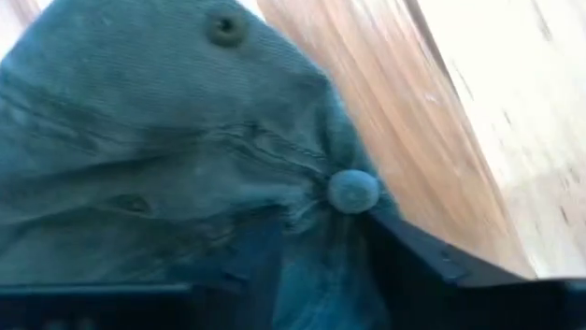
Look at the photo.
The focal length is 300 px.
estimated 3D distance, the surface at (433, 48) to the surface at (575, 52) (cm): 3.5
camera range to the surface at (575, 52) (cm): 7.8
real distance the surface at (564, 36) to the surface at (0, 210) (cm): 17.4
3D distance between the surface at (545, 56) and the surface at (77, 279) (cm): 15.7
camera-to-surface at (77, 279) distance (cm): 10.2
